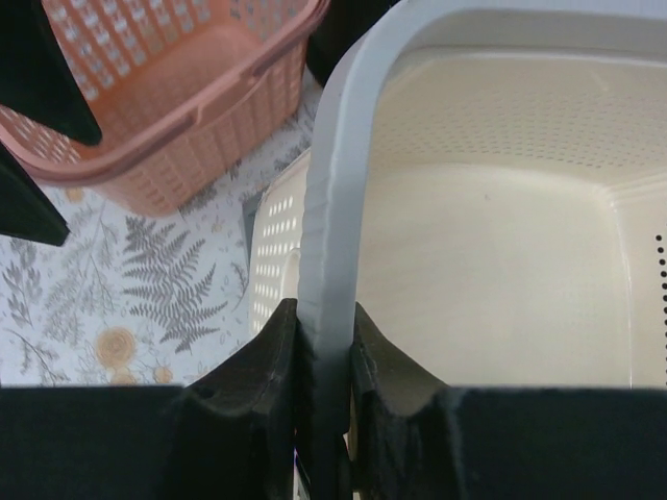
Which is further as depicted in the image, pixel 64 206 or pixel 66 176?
pixel 64 206

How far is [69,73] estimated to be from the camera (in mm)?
258

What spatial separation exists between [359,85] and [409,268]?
14.0 centimetres

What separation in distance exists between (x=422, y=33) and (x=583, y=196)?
0.200 meters

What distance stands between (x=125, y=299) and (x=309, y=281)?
410 mm

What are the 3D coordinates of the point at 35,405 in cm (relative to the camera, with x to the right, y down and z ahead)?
(-2.2, 1.2, 3.2)

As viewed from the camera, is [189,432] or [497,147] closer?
[189,432]

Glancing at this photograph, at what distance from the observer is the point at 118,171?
0.320 meters

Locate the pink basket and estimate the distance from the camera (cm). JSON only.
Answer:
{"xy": [184, 116], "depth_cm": 33.2}

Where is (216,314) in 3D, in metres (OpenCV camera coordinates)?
(-0.121, 0.066, 0.462)

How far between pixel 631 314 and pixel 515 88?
7.14 inches

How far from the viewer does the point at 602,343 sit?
0.269 metres

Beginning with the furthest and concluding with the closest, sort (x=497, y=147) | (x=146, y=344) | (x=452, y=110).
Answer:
1. (x=146, y=344)
2. (x=497, y=147)
3. (x=452, y=110)

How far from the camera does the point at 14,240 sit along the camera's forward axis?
0.469 metres

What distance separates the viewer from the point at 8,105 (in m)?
0.261

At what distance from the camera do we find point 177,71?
20.64 inches

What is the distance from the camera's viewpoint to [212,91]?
33.7 centimetres

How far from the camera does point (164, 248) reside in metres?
0.475
